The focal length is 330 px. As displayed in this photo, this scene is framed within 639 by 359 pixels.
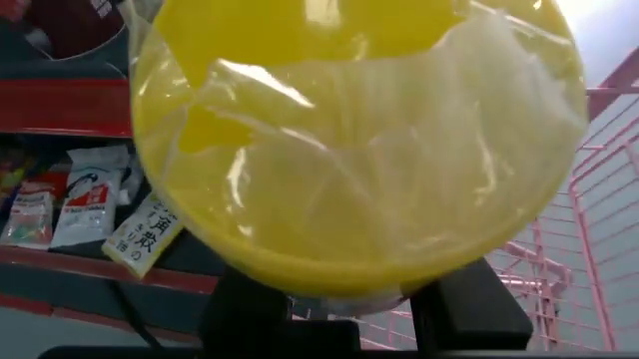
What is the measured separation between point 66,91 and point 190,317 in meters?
0.89

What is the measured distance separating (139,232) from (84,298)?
63.6 cm

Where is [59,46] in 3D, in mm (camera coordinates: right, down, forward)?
(-169, -90, 214)

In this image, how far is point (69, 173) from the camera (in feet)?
2.33

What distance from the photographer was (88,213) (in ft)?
2.14

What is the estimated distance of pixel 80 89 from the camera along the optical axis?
0.700 ft

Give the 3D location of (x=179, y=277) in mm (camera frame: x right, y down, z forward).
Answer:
(-247, 171, 585)

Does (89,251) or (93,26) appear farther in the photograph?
(89,251)

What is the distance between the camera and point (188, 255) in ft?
1.96

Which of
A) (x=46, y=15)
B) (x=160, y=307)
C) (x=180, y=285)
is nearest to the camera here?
(x=46, y=15)

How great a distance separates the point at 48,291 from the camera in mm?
1063

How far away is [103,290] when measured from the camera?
1029 mm

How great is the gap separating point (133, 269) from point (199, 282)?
11.7 centimetres

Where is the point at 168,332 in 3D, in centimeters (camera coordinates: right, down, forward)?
(-42.6, 43.0, 93.3)

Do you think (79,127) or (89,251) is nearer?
(79,127)

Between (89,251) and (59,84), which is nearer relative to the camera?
(59,84)

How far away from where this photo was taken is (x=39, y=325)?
3.433 ft

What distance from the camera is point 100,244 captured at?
63.3 cm

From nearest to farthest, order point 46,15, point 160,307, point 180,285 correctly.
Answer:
1. point 46,15
2. point 180,285
3. point 160,307

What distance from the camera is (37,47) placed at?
0.710 ft

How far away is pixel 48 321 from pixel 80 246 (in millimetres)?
648

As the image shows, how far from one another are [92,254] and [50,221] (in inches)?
5.39
